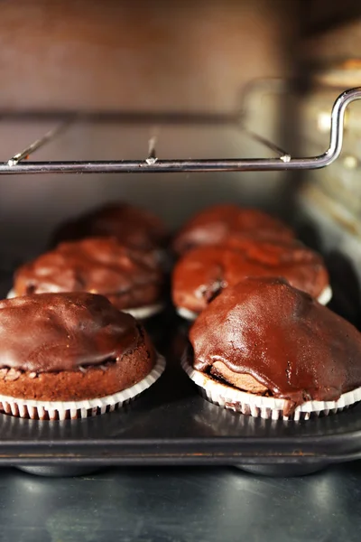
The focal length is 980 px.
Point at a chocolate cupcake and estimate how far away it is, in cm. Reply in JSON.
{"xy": [243, 265], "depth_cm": 49.0}
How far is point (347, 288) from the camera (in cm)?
51.4
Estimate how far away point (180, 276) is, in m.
0.500
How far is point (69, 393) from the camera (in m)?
0.393
